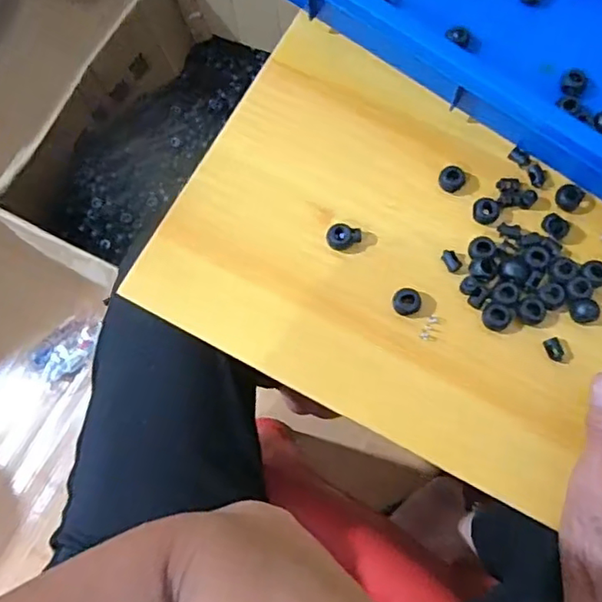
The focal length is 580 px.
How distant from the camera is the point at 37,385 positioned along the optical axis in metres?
0.82

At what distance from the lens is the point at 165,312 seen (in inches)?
14.61

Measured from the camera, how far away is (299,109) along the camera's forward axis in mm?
393

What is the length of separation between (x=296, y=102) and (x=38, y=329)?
665 millimetres

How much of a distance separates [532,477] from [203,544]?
216 millimetres

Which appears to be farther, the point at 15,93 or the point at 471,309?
the point at 15,93

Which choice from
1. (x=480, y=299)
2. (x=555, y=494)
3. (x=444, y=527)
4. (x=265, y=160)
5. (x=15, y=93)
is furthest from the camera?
(x=15, y=93)

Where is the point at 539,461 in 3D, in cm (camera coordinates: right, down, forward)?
(13.6, 9.1, 32.5)

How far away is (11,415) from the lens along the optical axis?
0.84 meters

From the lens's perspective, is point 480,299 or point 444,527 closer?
point 480,299

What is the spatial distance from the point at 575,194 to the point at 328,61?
0.630 ft

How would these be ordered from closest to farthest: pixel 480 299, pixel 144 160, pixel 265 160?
pixel 480 299, pixel 265 160, pixel 144 160

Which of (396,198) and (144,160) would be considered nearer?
(396,198)

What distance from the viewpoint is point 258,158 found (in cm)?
38.3

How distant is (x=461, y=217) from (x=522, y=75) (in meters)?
0.11

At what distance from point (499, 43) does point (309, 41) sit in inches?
5.28

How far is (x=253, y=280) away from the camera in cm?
37.1

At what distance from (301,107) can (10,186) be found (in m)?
0.46

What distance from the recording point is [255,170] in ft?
1.25

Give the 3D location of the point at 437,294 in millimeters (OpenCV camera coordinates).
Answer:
(86, -4, 357)

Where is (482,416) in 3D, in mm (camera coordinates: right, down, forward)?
(109, 69, 342)

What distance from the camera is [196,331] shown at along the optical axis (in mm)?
370

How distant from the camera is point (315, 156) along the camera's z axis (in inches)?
15.19
